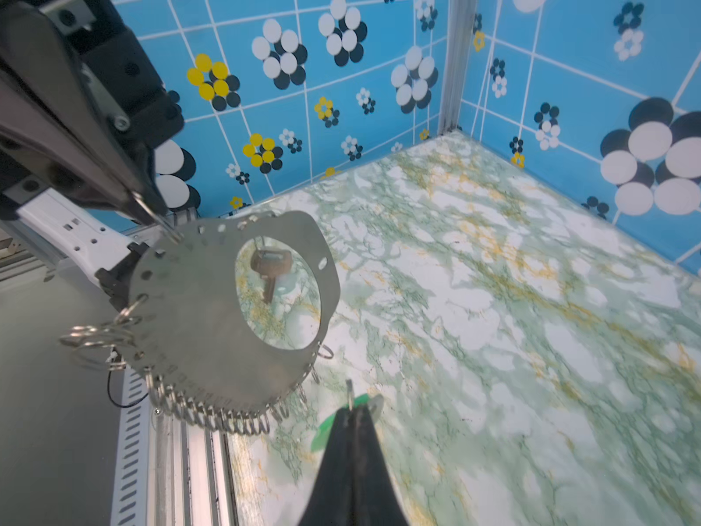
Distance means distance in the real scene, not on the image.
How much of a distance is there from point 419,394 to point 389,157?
0.554 metres

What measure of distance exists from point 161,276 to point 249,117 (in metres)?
0.610

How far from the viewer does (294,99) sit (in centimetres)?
65.3

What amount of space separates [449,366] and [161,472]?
38.6 centimetres

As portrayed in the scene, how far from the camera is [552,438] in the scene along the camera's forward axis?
347mm

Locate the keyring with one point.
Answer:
(99,335)

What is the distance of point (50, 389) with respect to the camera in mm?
448

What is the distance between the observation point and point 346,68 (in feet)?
2.172

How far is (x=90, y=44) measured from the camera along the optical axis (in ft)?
0.440

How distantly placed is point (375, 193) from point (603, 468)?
54.2 centimetres

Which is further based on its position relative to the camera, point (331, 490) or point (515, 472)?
point (515, 472)

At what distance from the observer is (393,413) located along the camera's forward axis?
38.1 centimetres

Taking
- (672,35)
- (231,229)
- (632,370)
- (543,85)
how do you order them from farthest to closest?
1. (543,85)
2. (672,35)
3. (632,370)
4. (231,229)

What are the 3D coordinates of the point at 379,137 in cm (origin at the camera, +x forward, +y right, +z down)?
(80.7, 8.2, -32.7)

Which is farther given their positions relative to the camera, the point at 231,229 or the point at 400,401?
the point at 400,401

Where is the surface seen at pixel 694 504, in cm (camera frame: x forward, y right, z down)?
(29.9, 34.2, 22.7)

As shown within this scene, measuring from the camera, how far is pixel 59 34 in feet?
0.362

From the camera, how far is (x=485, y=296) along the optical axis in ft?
1.553
